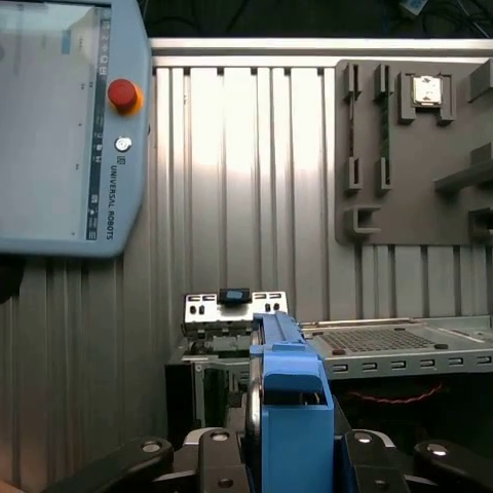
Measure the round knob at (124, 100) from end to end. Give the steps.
Actual span ≈ 3.4 cm
Endpoints: (124, 79), (124, 113)
Apparent span = 113 − 79 = 34 px
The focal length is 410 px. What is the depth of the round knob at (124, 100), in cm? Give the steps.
Depth = focal length × actual span / apparent span = 410 × 3.4 / 34 = 41.0 cm
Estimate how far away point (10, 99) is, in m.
0.440
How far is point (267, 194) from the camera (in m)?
0.475
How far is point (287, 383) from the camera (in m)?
0.114
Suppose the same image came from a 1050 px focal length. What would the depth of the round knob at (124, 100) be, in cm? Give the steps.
Depth = focal length × actual span / apparent span = 1050 × 3.4 / 34 = 105.0 cm
